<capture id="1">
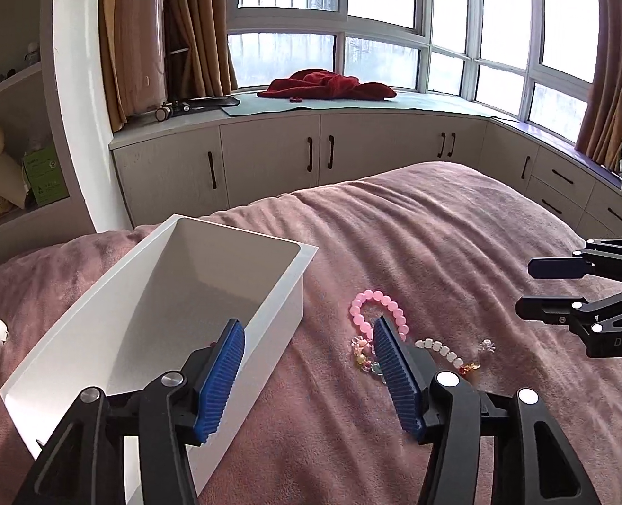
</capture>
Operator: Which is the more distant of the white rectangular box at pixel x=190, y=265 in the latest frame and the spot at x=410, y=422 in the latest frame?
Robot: the white rectangular box at pixel x=190, y=265 in the latest frame
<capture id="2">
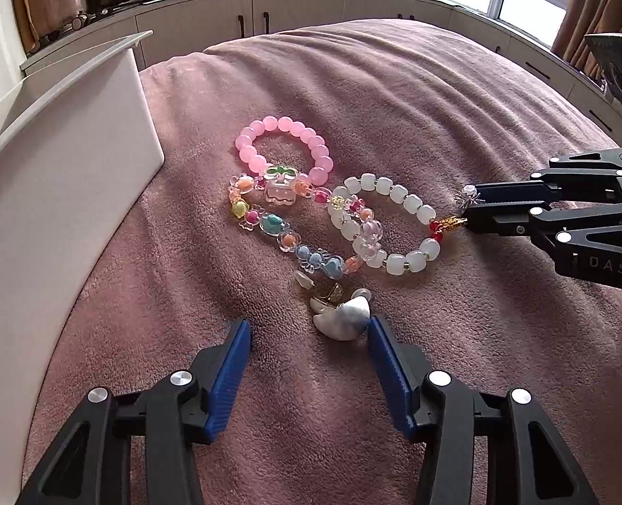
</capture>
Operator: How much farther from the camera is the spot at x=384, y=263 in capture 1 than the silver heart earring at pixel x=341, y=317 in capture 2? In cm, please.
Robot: 27cm
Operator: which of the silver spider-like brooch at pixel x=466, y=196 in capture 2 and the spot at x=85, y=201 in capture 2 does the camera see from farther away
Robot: the silver spider-like brooch at pixel x=466, y=196 in capture 2
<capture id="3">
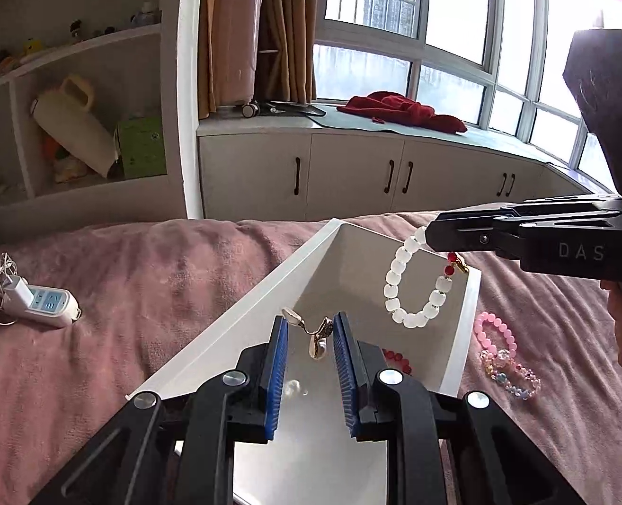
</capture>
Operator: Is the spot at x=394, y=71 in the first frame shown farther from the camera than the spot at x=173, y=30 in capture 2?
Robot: yes
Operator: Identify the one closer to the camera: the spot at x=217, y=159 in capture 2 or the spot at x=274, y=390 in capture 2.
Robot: the spot at x=274, y=390 in capture 2
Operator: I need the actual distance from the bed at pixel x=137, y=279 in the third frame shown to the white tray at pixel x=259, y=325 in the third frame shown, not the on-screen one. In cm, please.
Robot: 23cm
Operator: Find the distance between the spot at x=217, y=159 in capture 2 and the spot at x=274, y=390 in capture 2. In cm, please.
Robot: 15cm
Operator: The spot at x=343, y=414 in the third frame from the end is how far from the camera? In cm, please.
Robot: 23cm
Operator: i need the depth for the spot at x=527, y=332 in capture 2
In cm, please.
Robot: 12cm
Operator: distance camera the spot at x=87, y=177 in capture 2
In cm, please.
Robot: 12cm
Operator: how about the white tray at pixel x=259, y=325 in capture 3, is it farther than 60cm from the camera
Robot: no
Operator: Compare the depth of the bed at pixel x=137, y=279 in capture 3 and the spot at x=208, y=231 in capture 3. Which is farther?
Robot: the spot at x=208, y=231 in capture 3
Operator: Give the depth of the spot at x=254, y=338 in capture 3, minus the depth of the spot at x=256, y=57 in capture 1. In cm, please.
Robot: -100cm
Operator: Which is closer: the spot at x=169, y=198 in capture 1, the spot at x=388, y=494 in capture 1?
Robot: the spot at x=388, y=494 in capture 1
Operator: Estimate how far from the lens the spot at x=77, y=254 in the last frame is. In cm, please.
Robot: 37cm
